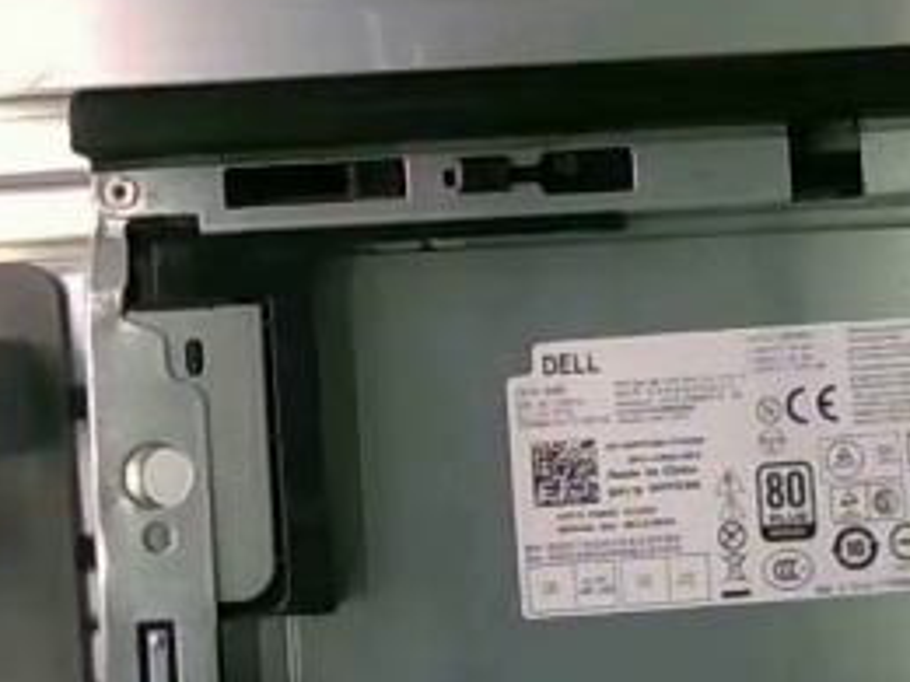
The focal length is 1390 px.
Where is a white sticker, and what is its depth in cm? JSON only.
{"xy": [820, 459], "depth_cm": 21.5}
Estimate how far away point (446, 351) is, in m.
0.214
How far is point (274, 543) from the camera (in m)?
0.203
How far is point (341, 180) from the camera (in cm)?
20.6
